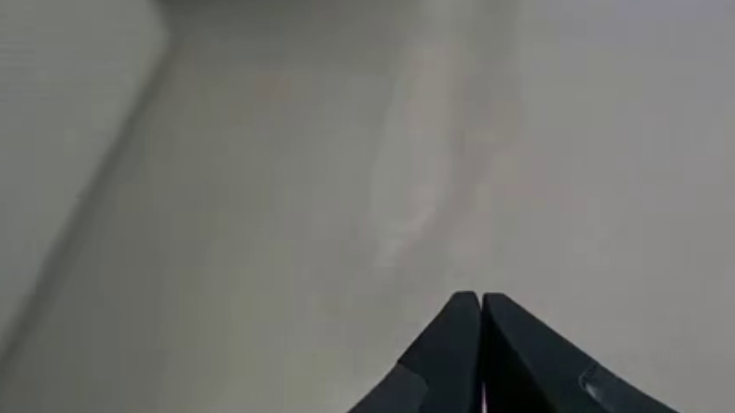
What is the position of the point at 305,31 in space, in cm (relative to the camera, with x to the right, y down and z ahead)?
(-3.0, -8.8, 28.7)

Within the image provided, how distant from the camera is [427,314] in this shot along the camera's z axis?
7.67 inches

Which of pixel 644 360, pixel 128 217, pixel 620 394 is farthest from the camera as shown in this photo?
pixel 128 217

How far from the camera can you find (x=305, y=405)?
7.34 inches

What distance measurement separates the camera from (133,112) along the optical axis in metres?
0.279

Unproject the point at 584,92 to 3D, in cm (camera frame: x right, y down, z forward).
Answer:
(9.4, -5.0, 23.4)

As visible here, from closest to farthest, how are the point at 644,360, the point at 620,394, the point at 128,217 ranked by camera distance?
the point at 620,394 → the point at 644,360 → the point at 128,217

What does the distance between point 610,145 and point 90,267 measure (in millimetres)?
215

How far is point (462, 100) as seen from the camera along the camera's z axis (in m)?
0.245

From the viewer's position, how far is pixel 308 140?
0.249 m

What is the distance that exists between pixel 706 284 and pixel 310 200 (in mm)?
151

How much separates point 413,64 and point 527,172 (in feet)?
0.263

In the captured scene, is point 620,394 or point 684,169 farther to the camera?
point 684,169

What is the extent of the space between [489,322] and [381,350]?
0.108 meters

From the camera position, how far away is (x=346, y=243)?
0.711 ft

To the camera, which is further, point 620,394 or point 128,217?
point 128,217

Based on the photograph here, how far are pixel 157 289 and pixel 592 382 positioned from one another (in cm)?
19.1

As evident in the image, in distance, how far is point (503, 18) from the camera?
0.267 metres

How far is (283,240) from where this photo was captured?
0.224 meters

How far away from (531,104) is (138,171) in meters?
0.175

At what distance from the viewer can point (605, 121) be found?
22.4cm

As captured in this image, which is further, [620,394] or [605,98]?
[605,98]

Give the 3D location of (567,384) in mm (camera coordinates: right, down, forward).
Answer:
(25, 22, 65)
